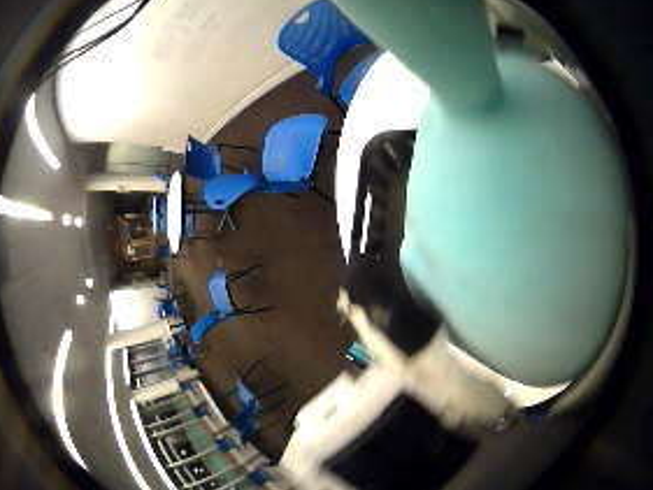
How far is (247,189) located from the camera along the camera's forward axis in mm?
613

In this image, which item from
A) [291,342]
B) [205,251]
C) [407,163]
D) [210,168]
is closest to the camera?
[407,163]

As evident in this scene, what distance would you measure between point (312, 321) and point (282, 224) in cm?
98.1

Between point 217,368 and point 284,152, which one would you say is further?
point 217,368

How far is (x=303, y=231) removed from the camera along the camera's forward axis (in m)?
1.544

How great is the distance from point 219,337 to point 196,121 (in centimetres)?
399.2

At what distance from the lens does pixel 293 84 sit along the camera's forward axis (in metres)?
1.513

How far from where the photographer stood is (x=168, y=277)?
15.922 ft

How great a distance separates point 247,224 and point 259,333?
1.410 meters

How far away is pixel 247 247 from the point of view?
2023 mm

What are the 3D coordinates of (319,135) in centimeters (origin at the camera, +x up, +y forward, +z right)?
(56.6, 81.2, -3.0)

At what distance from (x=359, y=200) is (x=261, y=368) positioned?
9.100ft

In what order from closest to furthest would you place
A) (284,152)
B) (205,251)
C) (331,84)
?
1. (331,84)
2. (284,152)
3. (205,251)

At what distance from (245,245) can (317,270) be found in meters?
1.110

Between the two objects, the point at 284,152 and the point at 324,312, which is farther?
the point at 324,312

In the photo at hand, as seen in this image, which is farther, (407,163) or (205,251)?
(205,251)

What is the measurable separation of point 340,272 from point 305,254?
0.370 meters

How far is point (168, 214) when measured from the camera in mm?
1766

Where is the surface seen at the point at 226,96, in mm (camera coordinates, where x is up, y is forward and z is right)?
(2085, 1700, -1357)

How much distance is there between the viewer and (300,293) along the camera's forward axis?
1.595m

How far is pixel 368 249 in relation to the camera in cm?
33.7

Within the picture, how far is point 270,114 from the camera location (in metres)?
1.729

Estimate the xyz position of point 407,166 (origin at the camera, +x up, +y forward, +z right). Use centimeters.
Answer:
(16.4, 32.8, 17.1)
